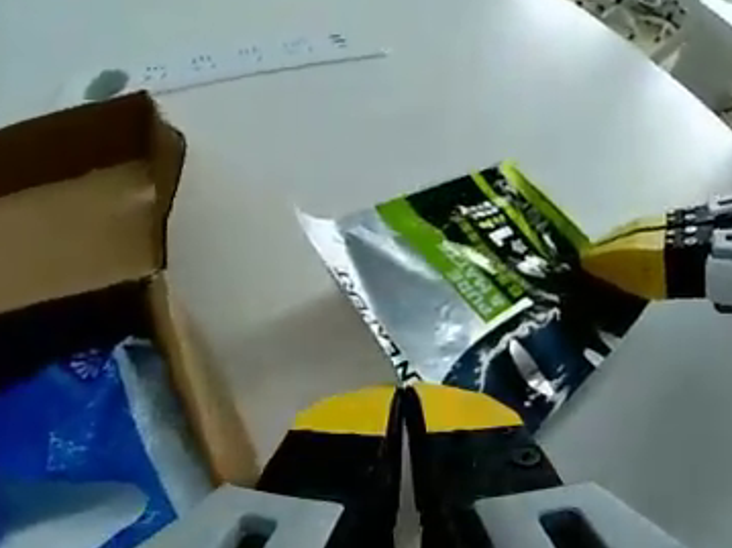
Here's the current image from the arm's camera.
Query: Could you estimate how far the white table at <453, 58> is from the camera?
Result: approximately 36.4cm
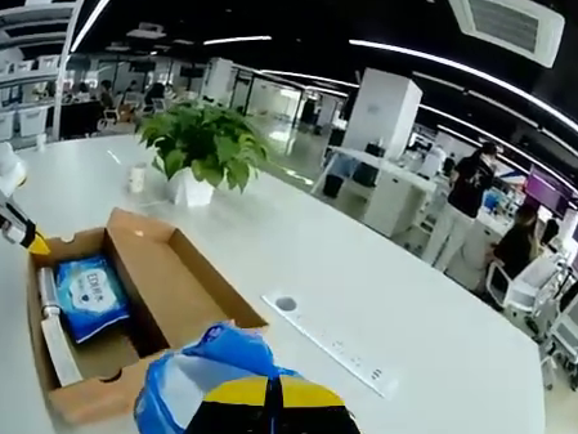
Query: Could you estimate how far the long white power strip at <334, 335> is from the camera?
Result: approximately 45.3cm
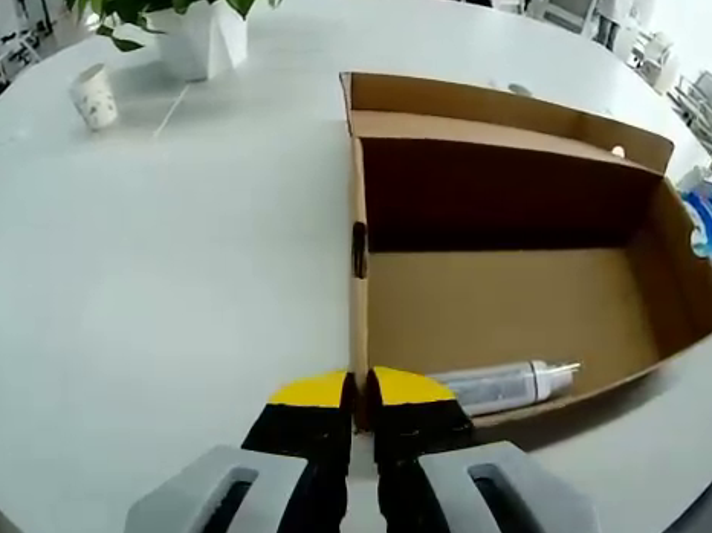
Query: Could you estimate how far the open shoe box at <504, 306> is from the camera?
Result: approximately 22.1cm
